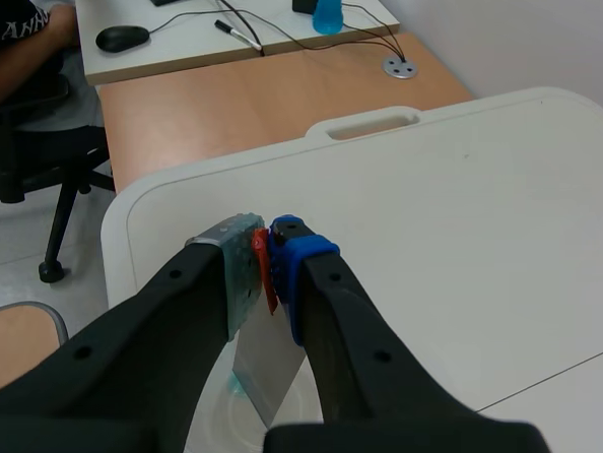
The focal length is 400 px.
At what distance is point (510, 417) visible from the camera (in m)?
0.257

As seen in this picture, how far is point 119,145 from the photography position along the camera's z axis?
2.139 ft

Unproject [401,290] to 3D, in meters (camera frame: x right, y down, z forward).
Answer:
(0.077, 0.049, 0.306)

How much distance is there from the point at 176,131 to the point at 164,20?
1.091ft

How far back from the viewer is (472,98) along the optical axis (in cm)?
77.2

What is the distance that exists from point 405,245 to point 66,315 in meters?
1.215

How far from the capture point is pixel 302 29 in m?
0.849

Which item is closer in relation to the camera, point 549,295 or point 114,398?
point 114,398

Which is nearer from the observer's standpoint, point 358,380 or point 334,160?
point 358,380

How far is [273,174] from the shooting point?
35.7cm

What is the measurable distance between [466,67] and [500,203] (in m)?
0.531

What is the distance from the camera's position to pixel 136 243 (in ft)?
1.012

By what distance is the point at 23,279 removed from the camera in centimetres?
125.2

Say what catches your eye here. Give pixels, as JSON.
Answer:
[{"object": "orange handle", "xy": [264, 280]}]

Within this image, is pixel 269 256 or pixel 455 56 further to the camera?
pixel 455 56

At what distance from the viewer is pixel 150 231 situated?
31.5cm

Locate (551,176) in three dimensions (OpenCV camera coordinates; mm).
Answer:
(243, -49, 379)

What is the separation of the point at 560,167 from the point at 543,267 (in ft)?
0.415
